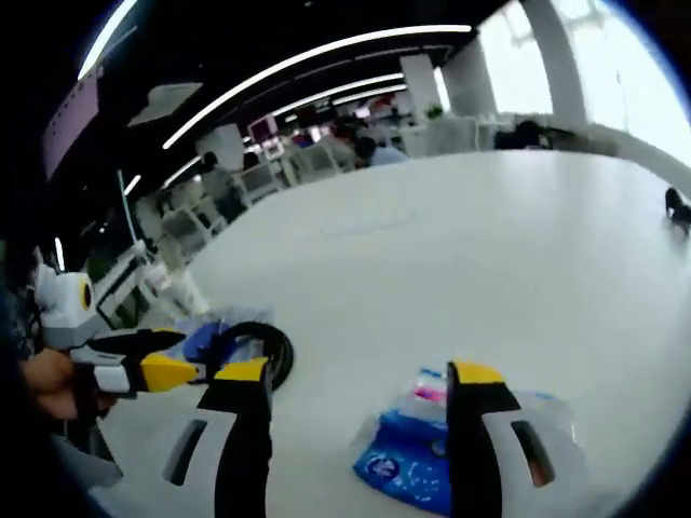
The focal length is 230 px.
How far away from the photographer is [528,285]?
0.213 m

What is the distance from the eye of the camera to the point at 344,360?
0.698 ft

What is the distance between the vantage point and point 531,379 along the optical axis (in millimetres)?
132

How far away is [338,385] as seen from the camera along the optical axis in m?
0.191

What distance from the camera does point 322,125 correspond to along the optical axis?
9.452ft

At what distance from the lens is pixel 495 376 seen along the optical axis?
3.06 inches

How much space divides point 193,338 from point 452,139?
1841mm

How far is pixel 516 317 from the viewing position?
0.616 feet

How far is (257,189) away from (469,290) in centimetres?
292.7

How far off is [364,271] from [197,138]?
609.5cm

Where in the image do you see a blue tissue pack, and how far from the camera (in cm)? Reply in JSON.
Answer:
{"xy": [416, 453], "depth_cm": 11.3}

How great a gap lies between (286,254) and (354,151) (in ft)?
7.009

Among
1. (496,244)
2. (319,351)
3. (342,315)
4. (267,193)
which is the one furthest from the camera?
(267,193)

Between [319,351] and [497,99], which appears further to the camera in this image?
[497,99]

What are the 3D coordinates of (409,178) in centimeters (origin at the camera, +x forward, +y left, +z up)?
(65.6, -16.4, 25.8)

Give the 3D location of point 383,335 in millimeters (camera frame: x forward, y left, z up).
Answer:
(228, -29, -74)

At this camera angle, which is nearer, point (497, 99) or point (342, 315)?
point (342, 315)

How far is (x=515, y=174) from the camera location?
19.86 inches
